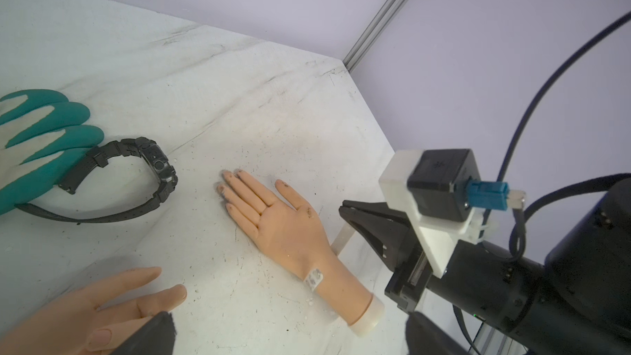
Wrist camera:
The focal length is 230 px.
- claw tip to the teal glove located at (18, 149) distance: 28.2 centimeters
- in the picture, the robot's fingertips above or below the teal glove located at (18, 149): below
